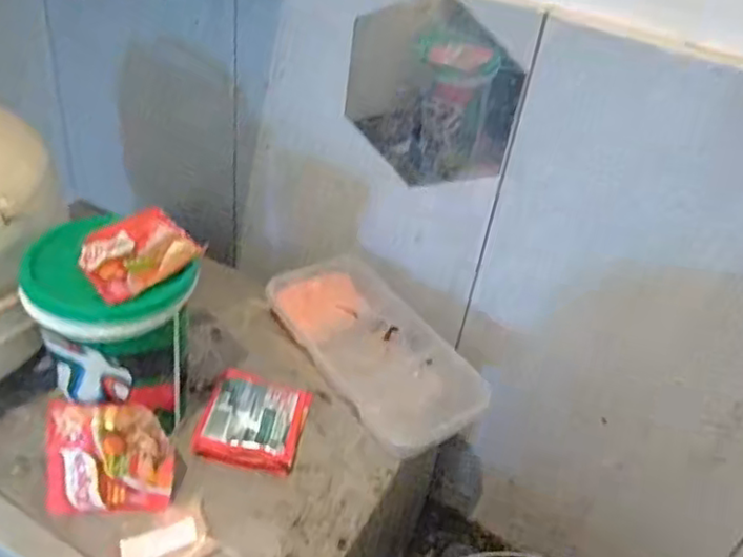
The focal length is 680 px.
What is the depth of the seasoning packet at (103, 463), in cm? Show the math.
Edges: (46, 459), (176, 459)
True size ≈ 9.1 cm
Size in pixels = 176 − 46 = 130 px
Distance from the camera = focal length × true size ÷ size in pixels = 680 × 9.1 ÷ 130 = 47.6 cm
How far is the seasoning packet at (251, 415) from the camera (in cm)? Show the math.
Edges: (204, 408), (301, 436)
True size ≈ 8.0 cm
Size in pixels = √((301 − 204)² + (436 − 408)²) = 101 px
Distance from the camera = focal length × true size ÷ size in pixels = 680 × 8.0 ÷ 101 = 53.9 cm
